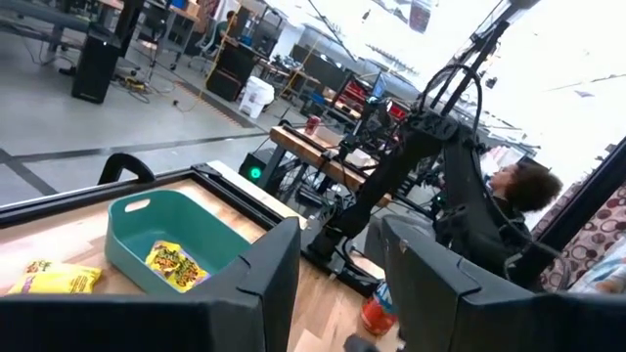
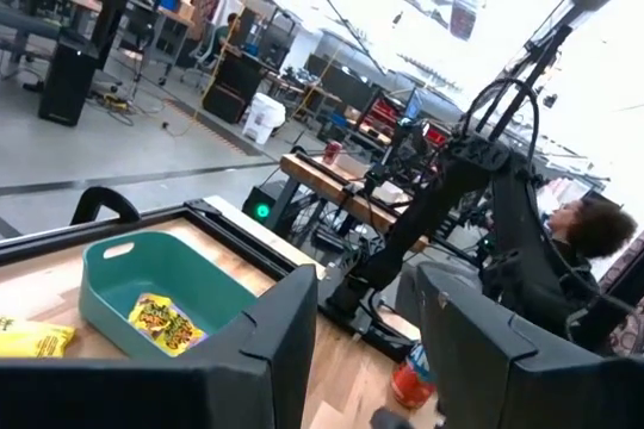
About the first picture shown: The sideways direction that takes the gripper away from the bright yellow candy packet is right.
